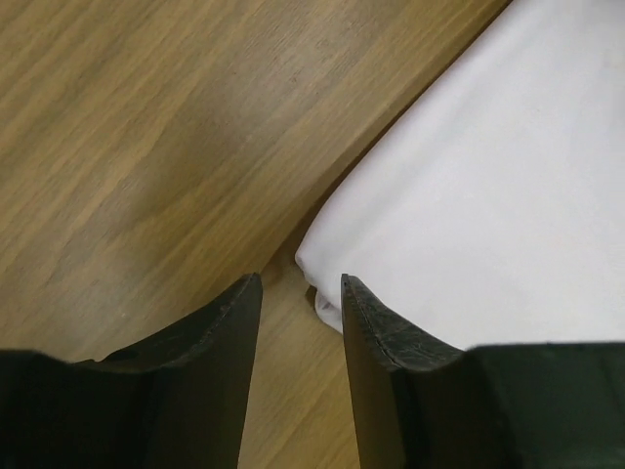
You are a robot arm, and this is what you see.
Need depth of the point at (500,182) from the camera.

0.203 meters

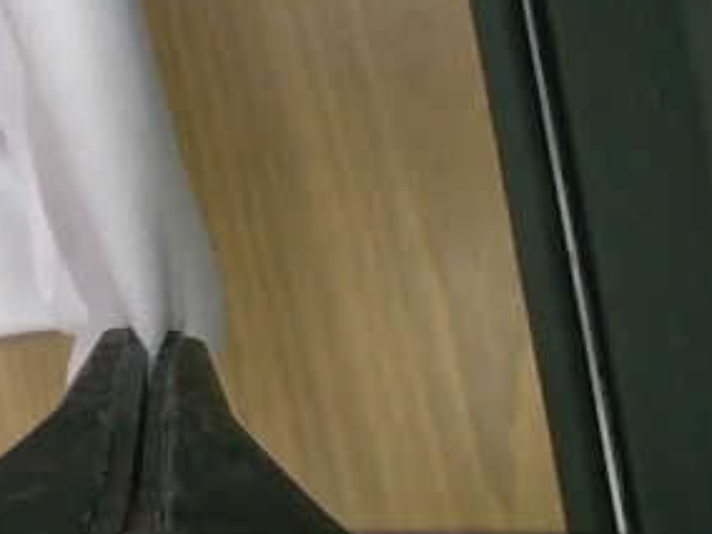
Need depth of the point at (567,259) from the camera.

0.318 meters

